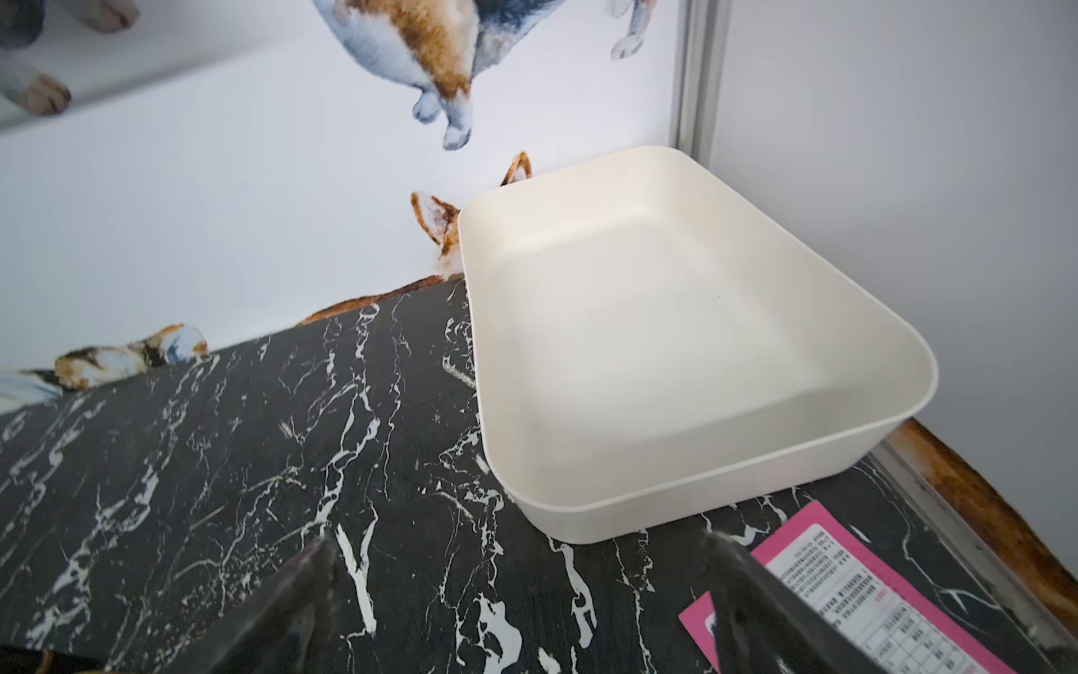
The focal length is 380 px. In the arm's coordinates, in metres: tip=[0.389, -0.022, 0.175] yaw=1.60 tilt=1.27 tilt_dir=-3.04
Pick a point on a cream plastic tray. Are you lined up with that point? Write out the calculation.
Cream plastic tray: at (694, 373)
Spot straight below the gripper: (589, 664)
Gap right in the picture: about 0.105 m
Gap up in the picture: about 0.174 m
Picture right, in the arm's axes = (cos(yaw), sin(yaw)) = (cos(1.60), sin(1.60)) = (-0.029, 1.000)
Picture up, in the arm's axes = (-sin(yaw), cos(yaw)) = (-1.000, -0.029)
Move = gap right * picture right + gap up * picture up = 0.105 * (-0.029, 1.000) + 0.174 * (-1.000, -0.029) = (-0.177, 0.100) m
New position = tip + move = (0.389, -0.022) + (-0.177, 0.100) = (0.212, 0.078) m
Distance to move = sqrt((-0.177)^2 + 0.100^2) = 0.203 m
Lined up (within 0.02 m)? 0.203 >= 0.02, so no
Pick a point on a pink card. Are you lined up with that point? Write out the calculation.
Pink card: at (821, 563)
Spot straight below the gripper: (589, 664)
Gap right in the picture: about 0.135 m
Gap up in the picture: about 0.040 m
Picture right, in the arm's axes = (cos(yaw), sin(yaw)) = (cos(1.60), sin(1.60)) = (-0.029, 1.000)
Picture up, in the arm's axes = (-sin(yaw), cos(yaw)) = (-1.000, -0.029)
Move = gap right * picture right + gap up * picture up = 0.135 * (-0.029, 1.000) + 0.040 * (-1.000, -0.029) = (-0.044, 0.134) m
New position = tip + move = (0.389, -0.022) + (-0.044, 0.134) = (0.345, 0.112) m
Distance to move = sqrt((-0.044)^2 + 0.134^2) = 0.141 m
Lined up (within 0.02 m)? 0.141 >= 0.02, so no
